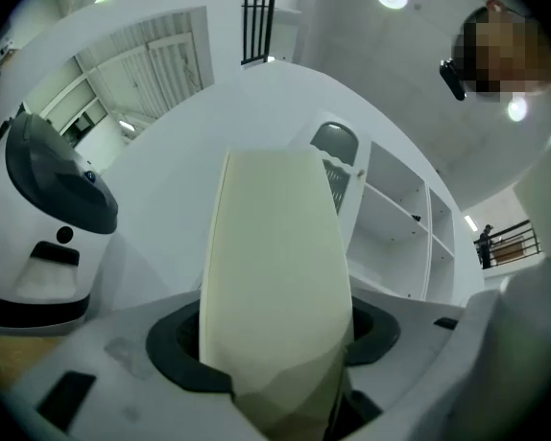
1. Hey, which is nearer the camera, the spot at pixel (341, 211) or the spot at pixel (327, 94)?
spot at pixel (341, 211)
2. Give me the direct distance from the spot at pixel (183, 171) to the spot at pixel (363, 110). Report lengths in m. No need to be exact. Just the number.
1.76
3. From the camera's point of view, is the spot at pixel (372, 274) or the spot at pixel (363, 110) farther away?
spot at pixel (363, 110)
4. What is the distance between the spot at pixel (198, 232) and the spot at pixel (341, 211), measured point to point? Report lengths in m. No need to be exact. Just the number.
0.56
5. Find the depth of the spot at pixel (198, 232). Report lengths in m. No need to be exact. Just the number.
0.58
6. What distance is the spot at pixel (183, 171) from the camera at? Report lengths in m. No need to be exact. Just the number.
0.66
